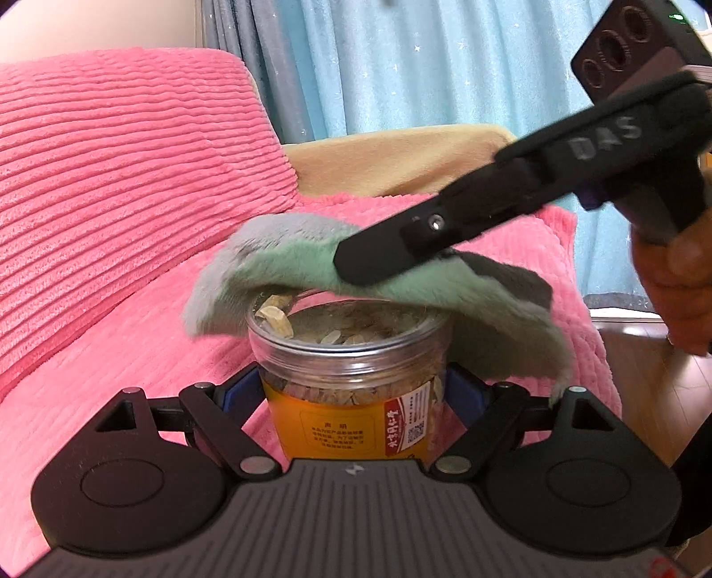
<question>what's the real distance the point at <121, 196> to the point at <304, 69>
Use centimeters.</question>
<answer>61.6 cm</answer>
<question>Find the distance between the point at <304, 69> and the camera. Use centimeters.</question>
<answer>74.2 cm</answer>
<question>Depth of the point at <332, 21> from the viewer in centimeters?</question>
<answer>63.8 cm</answer>
